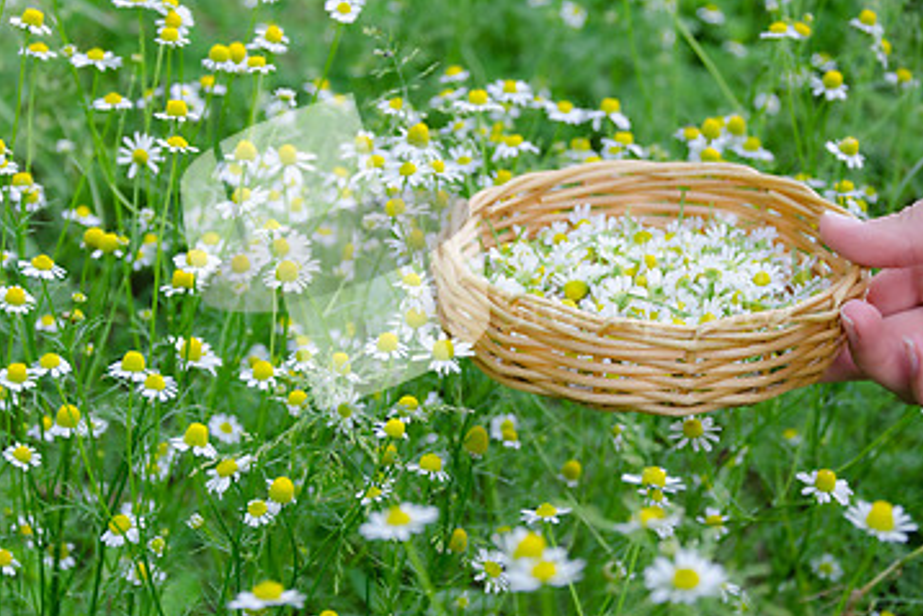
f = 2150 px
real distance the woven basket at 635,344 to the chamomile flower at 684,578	179 mm
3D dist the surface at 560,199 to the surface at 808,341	167 mm
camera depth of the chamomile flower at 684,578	686 mm
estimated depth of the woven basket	852 mm
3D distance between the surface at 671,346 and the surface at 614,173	169 mm
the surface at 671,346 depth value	850 mm
